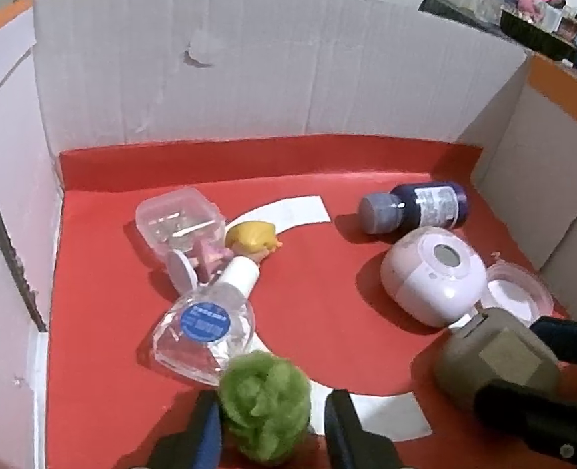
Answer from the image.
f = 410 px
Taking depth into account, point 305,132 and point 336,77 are 1.4 in apart.
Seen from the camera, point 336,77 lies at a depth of 8.0 in.
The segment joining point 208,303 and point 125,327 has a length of 1.4 in.
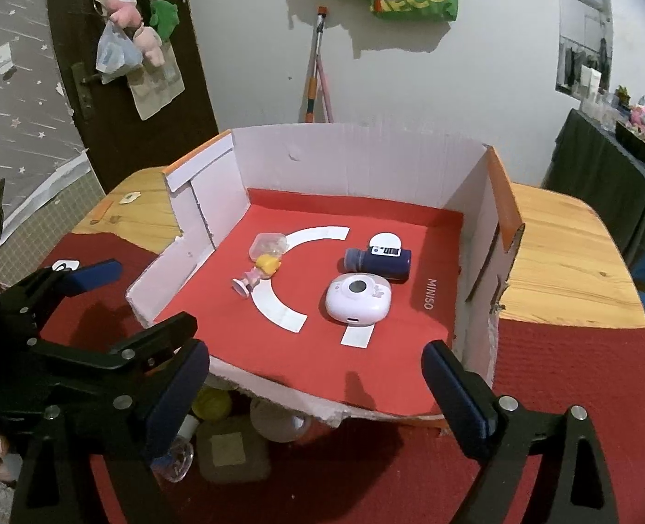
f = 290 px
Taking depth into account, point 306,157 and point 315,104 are 41.6 in apart.
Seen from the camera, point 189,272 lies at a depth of 10.9 in.
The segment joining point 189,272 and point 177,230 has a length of 4.4 in.
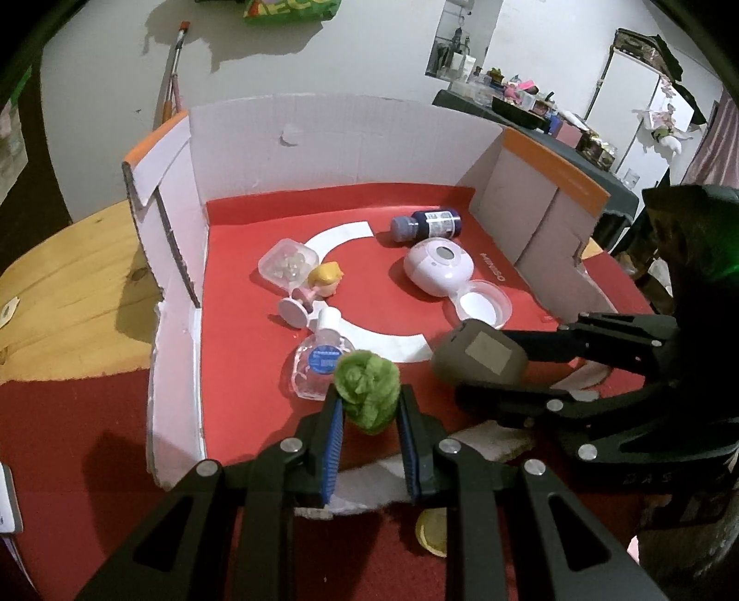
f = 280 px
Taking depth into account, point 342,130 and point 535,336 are 7.7 in apart.
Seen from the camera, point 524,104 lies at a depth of 34.3 in.
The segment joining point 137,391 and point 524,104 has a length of 60.2 in.
